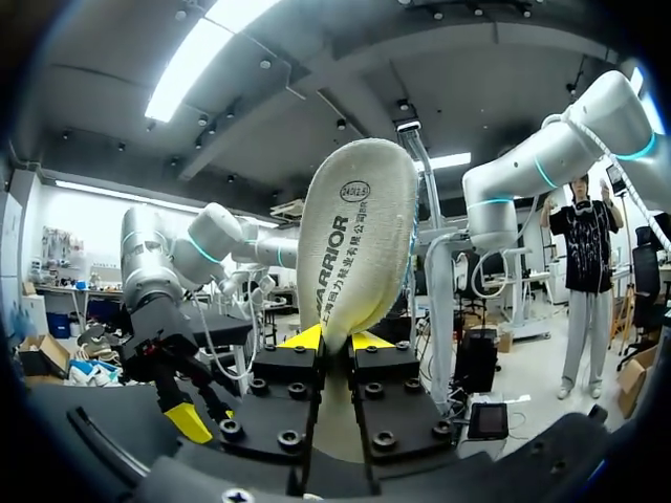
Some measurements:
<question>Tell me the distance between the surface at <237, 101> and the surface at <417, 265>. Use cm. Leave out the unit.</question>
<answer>326.0</answer>
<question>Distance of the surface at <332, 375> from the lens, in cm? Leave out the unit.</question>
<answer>9.7</answer>
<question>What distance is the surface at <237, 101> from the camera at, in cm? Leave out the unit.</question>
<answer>253.1</answer>
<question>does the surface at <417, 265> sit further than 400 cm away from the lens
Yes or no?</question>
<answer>no</answer>
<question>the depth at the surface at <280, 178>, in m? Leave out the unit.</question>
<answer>4.788</answer>
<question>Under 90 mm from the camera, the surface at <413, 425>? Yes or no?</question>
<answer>yes</answer>
